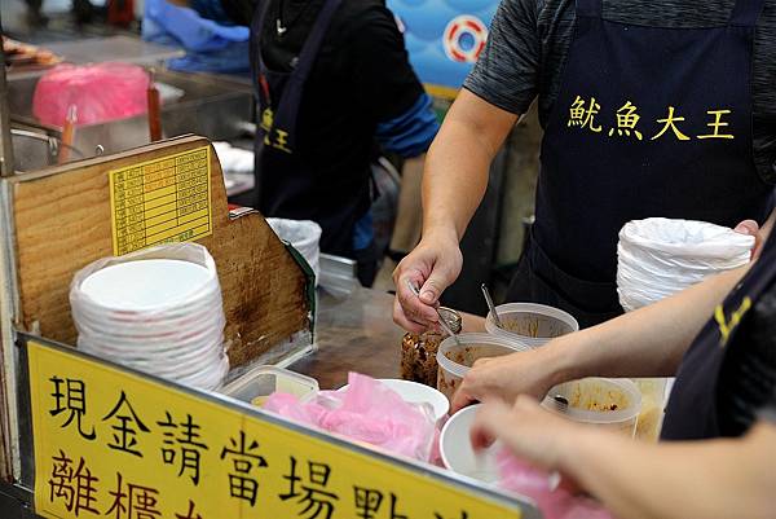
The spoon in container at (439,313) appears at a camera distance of 1.90 m.
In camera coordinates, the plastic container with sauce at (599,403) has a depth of 1.73 m.
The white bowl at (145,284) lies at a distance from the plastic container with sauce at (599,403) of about 0.59 m.
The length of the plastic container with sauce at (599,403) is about 0.12 m.
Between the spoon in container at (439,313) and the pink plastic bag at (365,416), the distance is 0.33 m.
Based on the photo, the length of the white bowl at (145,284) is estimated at 0.16 m.
